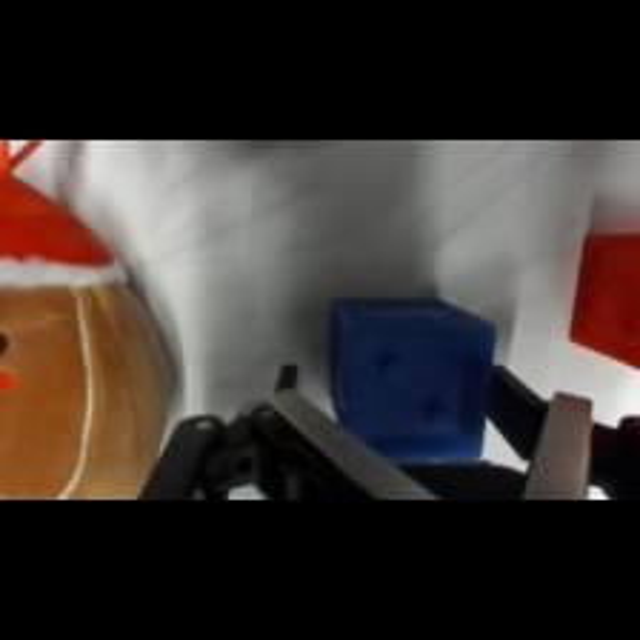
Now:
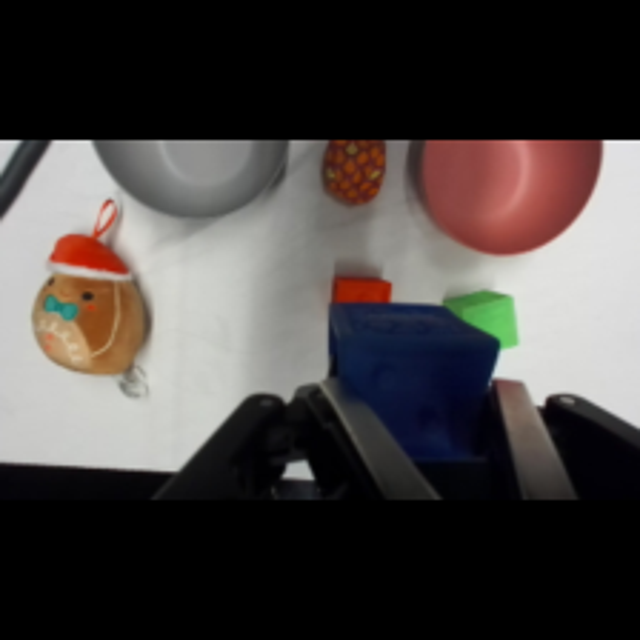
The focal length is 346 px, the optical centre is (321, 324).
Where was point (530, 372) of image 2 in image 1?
out of view
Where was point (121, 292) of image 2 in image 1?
[96, 320]
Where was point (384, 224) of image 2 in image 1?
out of view
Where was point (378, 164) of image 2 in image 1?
out of view
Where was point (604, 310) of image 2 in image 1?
out of view
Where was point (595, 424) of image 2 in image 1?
on the gripper
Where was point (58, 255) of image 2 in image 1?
out of view
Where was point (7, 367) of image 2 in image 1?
out of view
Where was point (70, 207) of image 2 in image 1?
out of view
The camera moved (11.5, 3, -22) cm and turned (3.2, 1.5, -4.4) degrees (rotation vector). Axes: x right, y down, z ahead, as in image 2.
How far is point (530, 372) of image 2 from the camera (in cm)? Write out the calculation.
In image 1: out of view, so can't triangulate
Depth ≈ 43.8 cm
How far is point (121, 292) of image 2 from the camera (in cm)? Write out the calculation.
In image 1: (96, 320)
Lens distortion: small
Corrected for the turn = (96, 320) rotated by (-3.2, -1.5, 4.4) degrees = (83, 322)
Shift in x = 83 - 121 = -38 px
Pixels from centre = 83 - 321 = -238 px
Depth = (focal length * move right - pixels from centre * move ahead) / shift = (346 * 11.5 - (-238) * (-22)) / (-38) = (3979 - 5236) / (-38) = -1257 / (-38) = 33.1 cm
